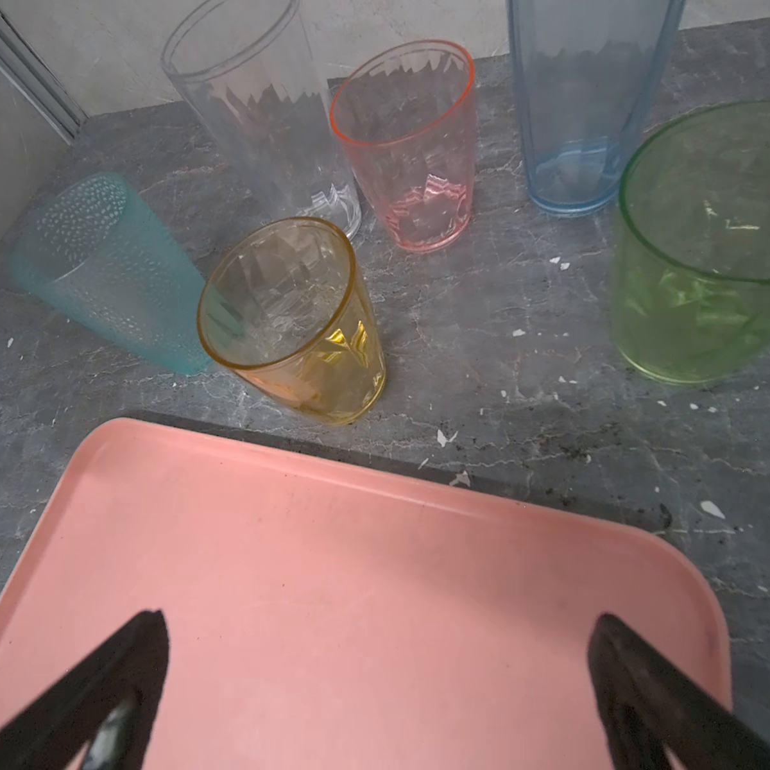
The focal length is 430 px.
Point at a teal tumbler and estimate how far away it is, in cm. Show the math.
Pixel: (97, 258)
Endpoints: (94, 331), (162, 223)
Size in pixels = sqrt((162 - 94)^2 + (331 - 223)^2) = 128 px
Actual size ≈ 7.1 cm
Distance = focal length * actual size / size in pixels = 430 * 7.1 / 128 = 23.9 cm
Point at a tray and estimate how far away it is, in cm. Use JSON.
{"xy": [380, 607], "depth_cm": 21.3}
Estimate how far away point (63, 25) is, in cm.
52.3
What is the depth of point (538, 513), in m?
0.20
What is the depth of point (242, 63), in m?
0.22
